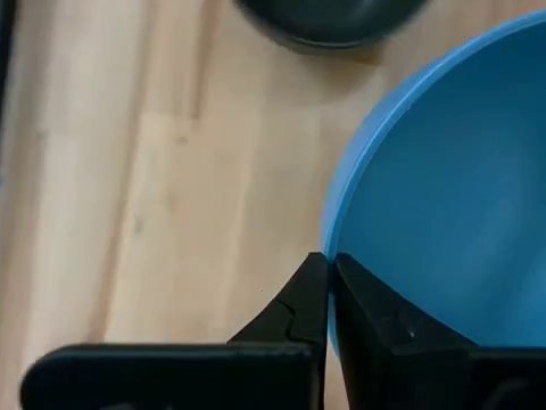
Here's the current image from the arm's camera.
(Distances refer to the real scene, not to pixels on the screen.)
Operator: What's the spatial distance between the point at (122, 66) and the point at (171, 26)?
Robot: 4.7 cm.
Operator: Please compute the straight-line distance between the point at (69, 130) and the point at (479, 90).
Robot: 27.0 cm.
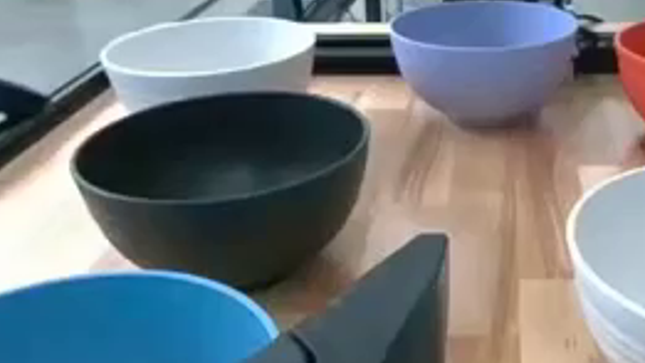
Operator: What's the spatial distance between the point at (154, 300) and the point at (572, 292)?
Robot: 20.2 cm.
Operator: Please compute the straight-line distance between the point at (236, 307) and the point at (577, 186).
Robot: 28.4 cm.
